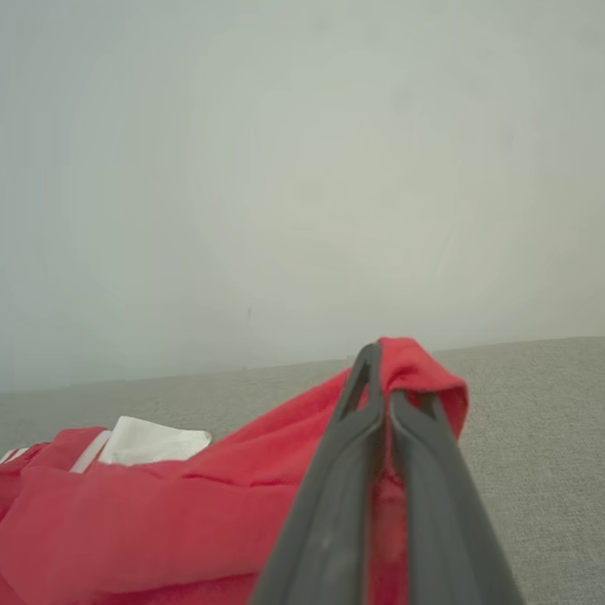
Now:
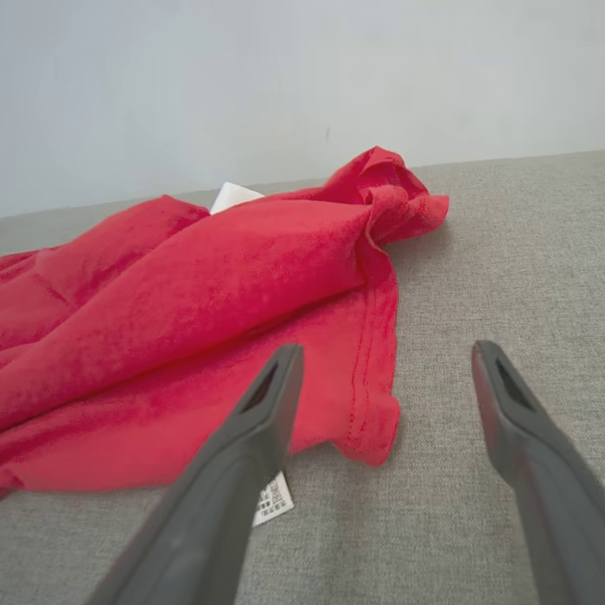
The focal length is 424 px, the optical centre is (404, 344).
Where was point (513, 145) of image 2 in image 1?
[410, 330]
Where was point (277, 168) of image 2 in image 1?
[198, 347]
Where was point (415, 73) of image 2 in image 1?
[321, 276]
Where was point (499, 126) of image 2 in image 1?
[395, 316]
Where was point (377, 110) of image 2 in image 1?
[289, 303]
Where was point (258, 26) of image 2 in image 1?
[184, 239]
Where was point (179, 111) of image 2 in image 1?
[106, 300]
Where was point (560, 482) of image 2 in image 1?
on the gripper
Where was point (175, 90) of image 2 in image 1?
[104, 284]
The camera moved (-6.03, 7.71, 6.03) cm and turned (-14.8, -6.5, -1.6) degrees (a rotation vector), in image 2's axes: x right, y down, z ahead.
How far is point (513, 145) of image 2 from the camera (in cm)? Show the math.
Match in image 1: (410, 330)
Lens distortion: small
Without the rotation = (410, 330) rotated by (14.8, 6.5, 1.6) degrees = (462, 217)
Shift in y = 217 - 145 = 72 px
Pixels from centre = 217 - 344 = -127 px
Depth = (focal length × move down - pixels from centre × move ahead) / shift = (424 × 7.71 - (-127) × 6.03) / 72 = (3269.04 - (-765.81)) / 72 = 4034.85 / 72 = 56.0 cm
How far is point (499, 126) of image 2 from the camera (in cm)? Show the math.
Match in image 1: (395, 316)
Lens distortion: small
Without the rotation = (395, 316) rotated by (14.8, 6.5, 1.6) degrees = (447, 201)
Shift in y = 201 - 126 = 75 px
Pixels from centre = 201 - 344 = -143 px
Depth = (focal length × move down - pixels from centre × move ahead) / shift = (424 × 7.71 - (-143) × 6.03) / 75 = (3269.04 - (-862.29)) / 75 = 4131.33 / 75 = 55.1 cm
